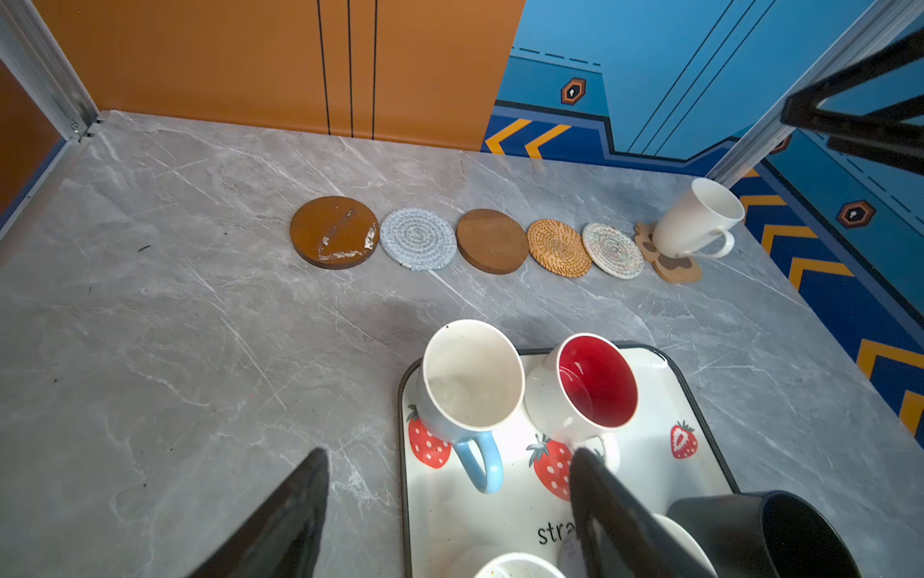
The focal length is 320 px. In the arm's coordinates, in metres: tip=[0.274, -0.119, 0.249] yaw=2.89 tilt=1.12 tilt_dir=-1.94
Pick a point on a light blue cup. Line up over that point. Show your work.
Light blue cup: pixel (470, 385)
Spot straight below the gripper: (382, 518)
Error right in the picture ~ 0.075 m
Error up in the picture ~ 0.105 m
Picture right, in the arm's axes = (cos(yaw), sin(yaw)) = (cos(2.89), sin(2.89)) = (-0.969, 0.249)
Picture up, in the arm's axes = (-sin(yaw), cos(yaw)) = (-0.249, -0.969)
Move = error right * picture right + error up * picture up = 0.075 * (-0.969, 0.249) + 0.105 * (-0.249, -0.969) = (-0.099, -0.083) m
New position = tip + move = (0.274, -0.119) + (-0.099, -0.083) = (0.175, -0.202) m
Length of the move = sqrt((-0.099)**2 + (-0.083)**2) = 0.129 m
Lined up before the move (within 0.02 m)? 0.129 >= 0.02, so no
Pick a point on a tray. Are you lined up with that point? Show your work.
Tray: pixel (649, 400)
Spot straight below the gripper: (382, 518)
Error right in the picture ~ 0.307 m
Error up in the picture ~ 0.109 m
Picture right, in the arm's axes = (cos(yaw), sin(yaw)) = (cos(2.89), sin(2.89)) = (-0.969, 0.249)
Picture up, in the arm's axes = (-sin(yaw), cos(yaw)) = (-0.249, -0.969)
Move = error right * picture right + error up * picture up = 0.307 * (-0.969, 0.249) + 0.109 * (-0.249, -0.969) = (-0.325, -0.029) m
New position = tip + move = (0.274, -0.119) + (-0.325, -0.029) = (-0.051, -0.148) m
Length of the move = sqrt((-0.325)**2 + (-0.029)**2) = 0.326 m
Lined up (within 0.02 m)? 0.326 >= 0.02, so no
